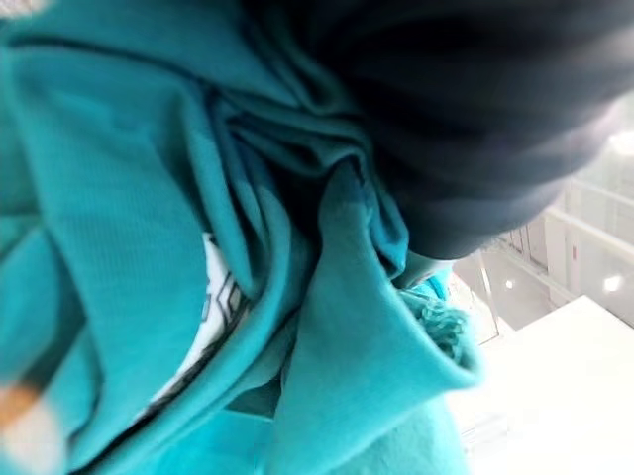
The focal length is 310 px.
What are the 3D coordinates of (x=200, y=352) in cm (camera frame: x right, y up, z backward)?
(-2.5, -2.0, -6.4)

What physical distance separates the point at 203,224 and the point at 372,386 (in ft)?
0.154

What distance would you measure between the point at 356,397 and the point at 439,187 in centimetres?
4.9

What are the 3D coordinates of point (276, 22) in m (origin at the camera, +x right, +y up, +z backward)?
(-0.009, 0.043, -0.057)

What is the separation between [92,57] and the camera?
0.169 ft

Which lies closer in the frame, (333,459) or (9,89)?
(9,89)

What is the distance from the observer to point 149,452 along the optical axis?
0.065m

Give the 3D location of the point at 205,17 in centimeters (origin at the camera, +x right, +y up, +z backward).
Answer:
(-2.1, 4.2, -5.5)

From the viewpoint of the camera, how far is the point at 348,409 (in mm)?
65

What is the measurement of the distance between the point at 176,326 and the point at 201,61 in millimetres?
49

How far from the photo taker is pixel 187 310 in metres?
0.061

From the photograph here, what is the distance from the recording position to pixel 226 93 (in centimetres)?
6.0

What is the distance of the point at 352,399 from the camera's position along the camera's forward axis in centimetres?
6.5

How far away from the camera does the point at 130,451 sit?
0.204ft

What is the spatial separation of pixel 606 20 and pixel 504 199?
35 mm

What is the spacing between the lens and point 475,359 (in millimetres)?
69

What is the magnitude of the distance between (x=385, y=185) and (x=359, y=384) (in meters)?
0.044

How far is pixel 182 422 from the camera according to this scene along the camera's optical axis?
64mm

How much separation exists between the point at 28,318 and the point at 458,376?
0.076 meters
